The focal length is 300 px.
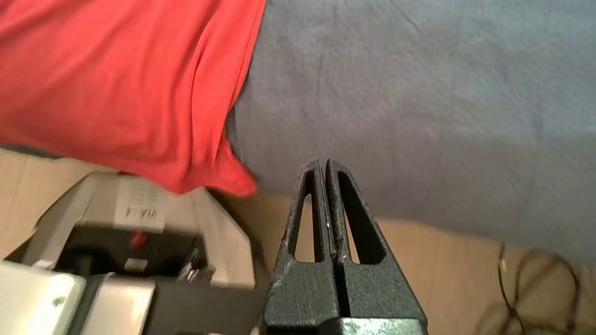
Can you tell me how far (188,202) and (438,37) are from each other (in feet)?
1.778

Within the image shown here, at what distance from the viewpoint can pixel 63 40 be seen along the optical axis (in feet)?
0.937

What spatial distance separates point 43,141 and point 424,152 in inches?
16.10

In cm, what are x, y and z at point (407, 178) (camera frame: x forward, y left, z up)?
(29.2, -10.5, -1.0)

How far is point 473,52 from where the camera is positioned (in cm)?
28.0

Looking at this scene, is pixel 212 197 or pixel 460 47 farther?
pixel 212 197

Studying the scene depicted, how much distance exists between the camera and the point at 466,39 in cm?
28.1

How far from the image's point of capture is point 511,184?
285 mm

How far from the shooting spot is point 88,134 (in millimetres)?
317

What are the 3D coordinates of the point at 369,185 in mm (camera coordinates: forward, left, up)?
(300, -70, -17)

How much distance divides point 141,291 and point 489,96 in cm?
37.7

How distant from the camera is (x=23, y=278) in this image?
0.283 meters

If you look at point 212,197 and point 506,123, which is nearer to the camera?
point 506,123

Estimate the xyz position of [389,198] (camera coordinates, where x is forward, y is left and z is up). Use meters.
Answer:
(0.308, -0.092, -0.030)

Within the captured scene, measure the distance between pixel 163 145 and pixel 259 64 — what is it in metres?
0.134

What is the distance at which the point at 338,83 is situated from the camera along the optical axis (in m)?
0.281

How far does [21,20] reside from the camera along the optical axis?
0.271 meters

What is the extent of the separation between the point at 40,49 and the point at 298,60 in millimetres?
246

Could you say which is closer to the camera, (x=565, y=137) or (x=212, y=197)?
(x=565, y=137)

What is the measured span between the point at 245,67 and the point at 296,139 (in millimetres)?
84

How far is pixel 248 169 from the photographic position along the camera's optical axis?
1.071 ft
